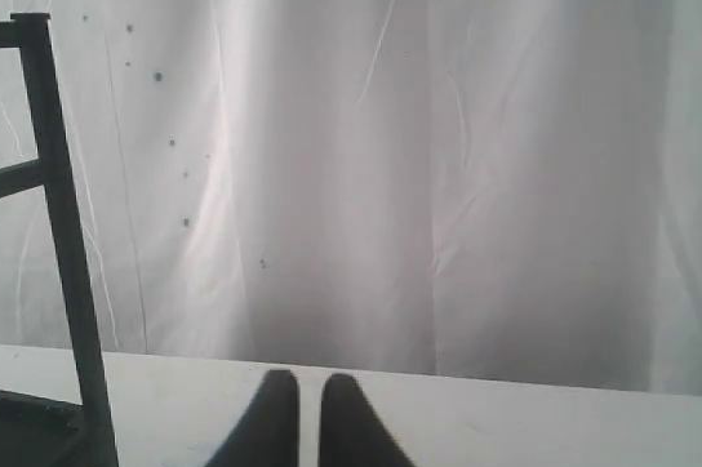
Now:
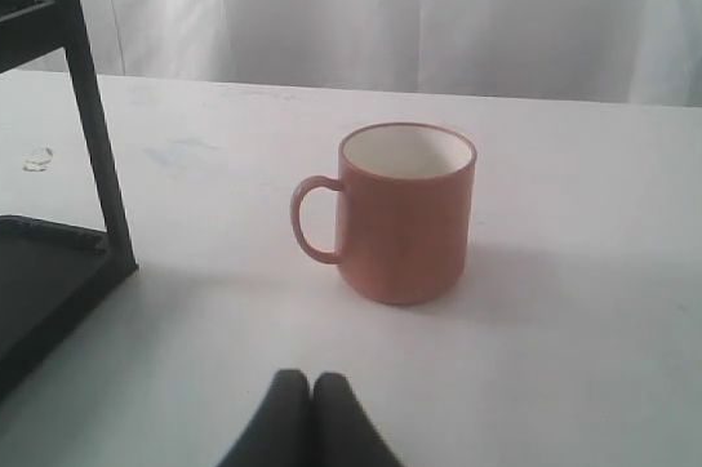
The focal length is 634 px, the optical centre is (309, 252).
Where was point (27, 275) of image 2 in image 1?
out of view
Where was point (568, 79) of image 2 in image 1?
[585, 360]
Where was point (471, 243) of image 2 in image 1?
out of view
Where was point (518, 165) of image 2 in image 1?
out of view
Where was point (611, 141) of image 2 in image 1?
[641, 453]
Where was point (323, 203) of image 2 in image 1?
out of view
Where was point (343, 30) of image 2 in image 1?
[359, 308]
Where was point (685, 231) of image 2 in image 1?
out of view
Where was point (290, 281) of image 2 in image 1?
out of view
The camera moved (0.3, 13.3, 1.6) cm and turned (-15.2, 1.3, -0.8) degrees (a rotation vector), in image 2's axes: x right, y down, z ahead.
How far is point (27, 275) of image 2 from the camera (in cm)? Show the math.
In image 1: out of view, so can't triangulate
Depth ≈ 41.5 cm
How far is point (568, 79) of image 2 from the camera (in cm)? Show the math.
In image 1: (585, 360)
Lens distortion: small
With the camera's turn undone = (585, 360) rotated by (15.2, -1.3, 0.8) degrees = (565, 194)
Parallax in y = 194 - 79 = 115 px
Pixels from centre = 194 - 252 = -58 px
Depth = (focal length * move down - pixels from centre * move ahead) / parallax = (634 * 13.3 - (-58) * 1.6) / 115 = (8432.2 - (-92.8)) / 115 = 8525 / 115 = 74.1 cm
